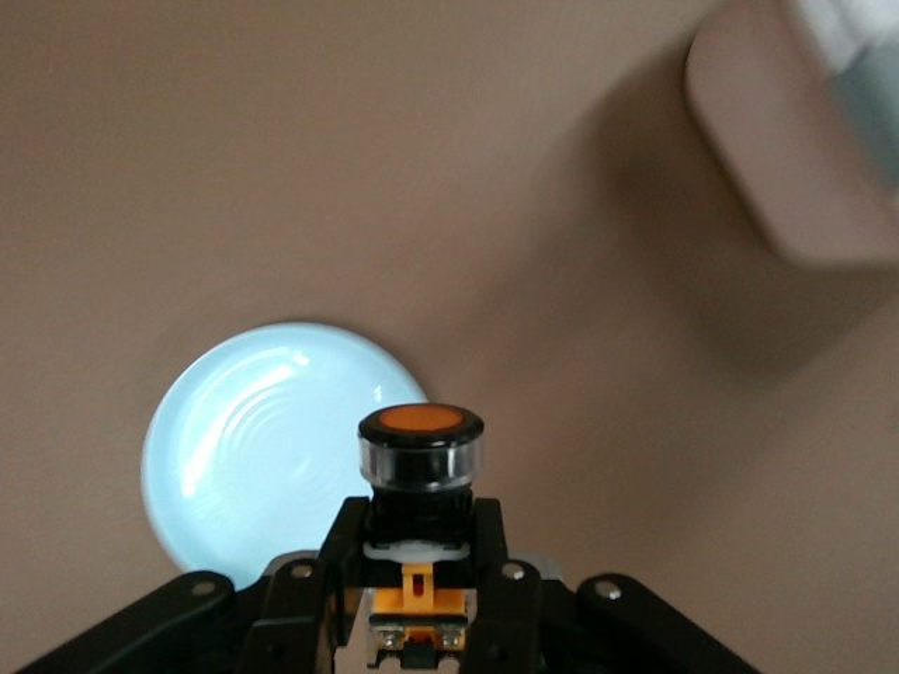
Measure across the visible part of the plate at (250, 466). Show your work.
Real size ≈ 18.4 cm
Edges: (167, 550), (363, 338)
Size in the image = √((363 - 167)² + (550 - 338)²) = 289 px
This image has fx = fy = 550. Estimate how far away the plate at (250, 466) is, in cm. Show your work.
Depth = focal length × real size / size in the image = 550 × 18.4 / 289 = 35.0 cm
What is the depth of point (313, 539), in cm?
36.7
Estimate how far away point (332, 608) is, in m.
0.117
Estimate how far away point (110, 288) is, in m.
0.346
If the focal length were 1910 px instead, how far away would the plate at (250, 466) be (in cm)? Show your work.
Depth = focal length × real size / size in the image = 1910 × 18.4 / 289 = 121.6 cm
